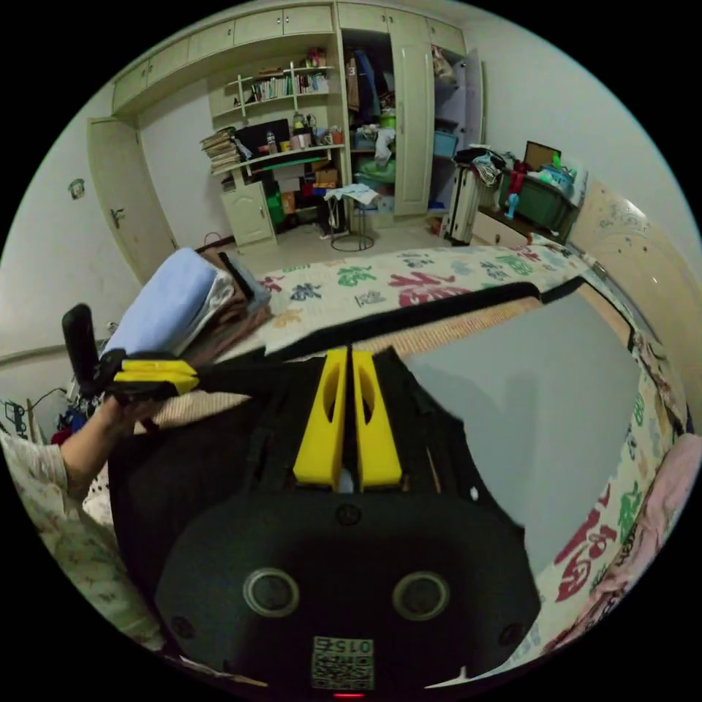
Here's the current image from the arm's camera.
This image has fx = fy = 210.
the surface at column 260, row 196 or the surface at column 205, row 483 farther away = the surface at column 260, row 196
which farther the surface at column 390, row 225 or the surface at column 408, row 289 = the surface at column 390, row 225
d(the surface at column 390, row 225, the surface at column 311, row 183) = 3 feet
camera-to-surface at column 311, row 183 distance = 6 feet
the surface at column 424, row 176 camera depth = 5 feet
camera depth of the surface at column 218, row 197 = 6 feet
the surface at column 205, row 483 to the surface at column 408, row 289 straight line = 2 feet
